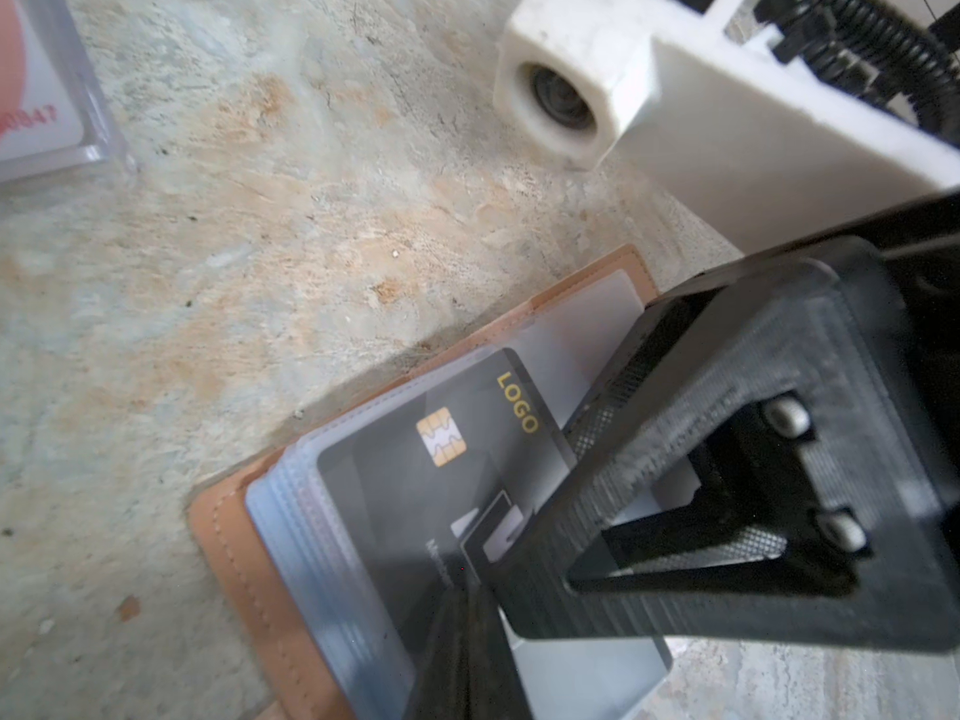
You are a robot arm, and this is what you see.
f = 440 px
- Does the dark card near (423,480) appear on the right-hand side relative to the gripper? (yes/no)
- No
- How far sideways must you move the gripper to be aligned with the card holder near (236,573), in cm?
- Left: 4.6cm
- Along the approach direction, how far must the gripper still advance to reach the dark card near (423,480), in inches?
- 0.6in
